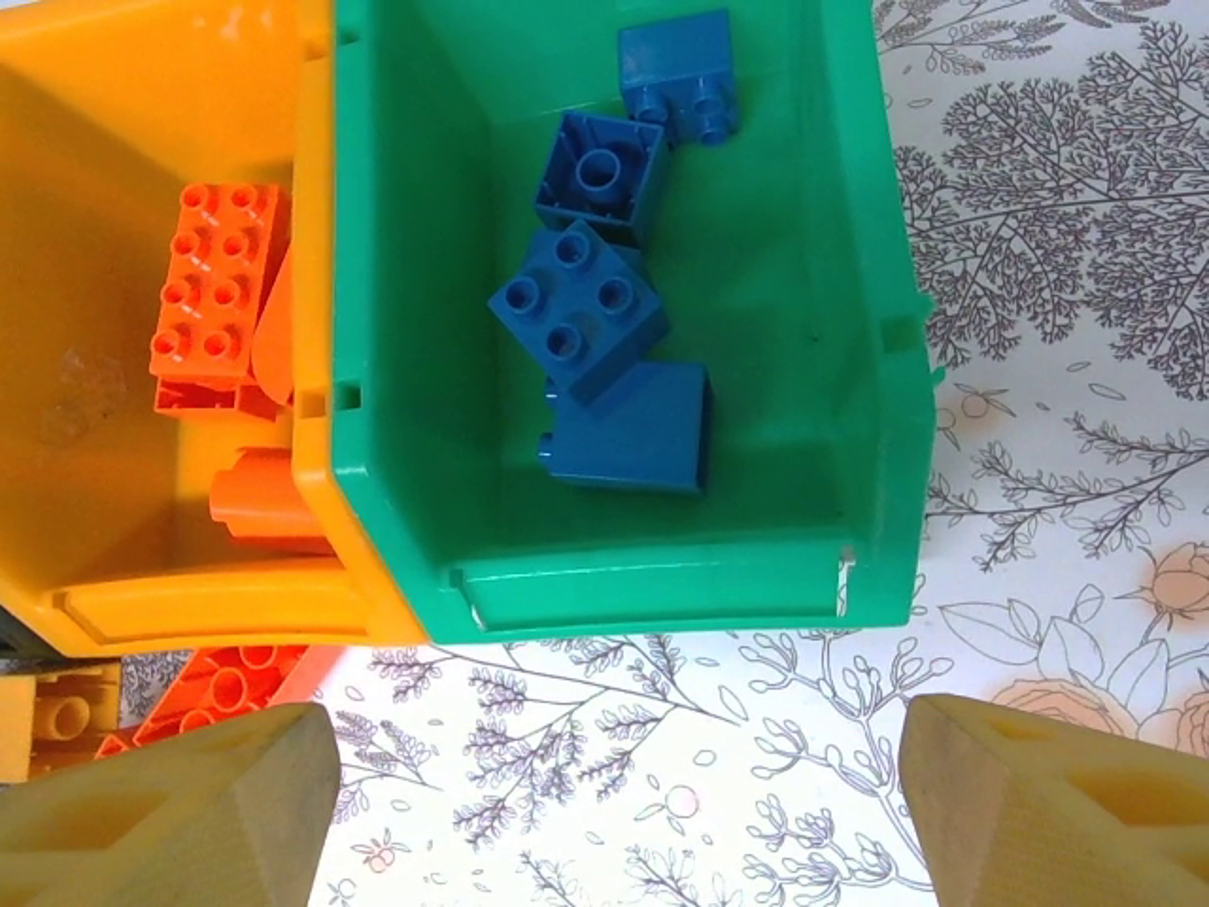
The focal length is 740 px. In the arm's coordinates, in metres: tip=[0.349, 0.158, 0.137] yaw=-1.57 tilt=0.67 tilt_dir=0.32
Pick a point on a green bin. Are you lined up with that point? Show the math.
Green bin: pixel (435, 378)
Going straight down, the gripper lands at: (719, 658)
Gap right in the picture ≈ -0.062 m
Gap up in the picture ≈ 0.071 m
Picture right, in the arm's axes = (cos(yaw), sin(yaw)) = (cos(-1.57), sin(-1.57)) = (0.001, -1.000)
Picture up, in the arm's axes = (-sin(yaw), cos(yaw)) = (1.000, 0.001)
Move = gap right · picture right + gap up · picture up = -0.062 · (0.001, -1.000) + 0.071 · (1.000, 0.001) = (0.071, 0.062) m
Target = tip + move = (0.349, 0.158) + (0.071, 0.062) = (0.420, 0.220) m
Length of the move = √(0.071² + 0.062²) = 0.094 m
Lined up (within 0.02 m)? 0.094 ≥ 0.02, so no
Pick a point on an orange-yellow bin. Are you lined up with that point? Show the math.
Orange-yellow bin: pixel (114, 244)
Going straight down, the gripper lands at: (719, 658)
Gap right in the picture ≈ -0.184 m
Gap up in the picture ≈ 0.130 m
Picture right, in the arm's axes = (cos(yaw), sin(yaw)) = (cos(-1.57), sin(-1.57)) = (0.001, -1.000)
Picture up, in the arm's axes = (-sin(yaw), cos(yaw)) = (1.000, 0.001)
Move = gap right · picture right + gap up · picture up = -0.184 · (0.001, -1.000) + 0.130 · (1.000, 0.001) = (0.130, 0.184) m
Target = tip + move = (0.349, 0.158) + (0.130, 0.184) = (0.479, 0.342) m
Length of the move = √(0.130² + 0.184²) = 0.225 m
Lined up (within 0.02 m)? 0.225 ≥ 0.02, so no
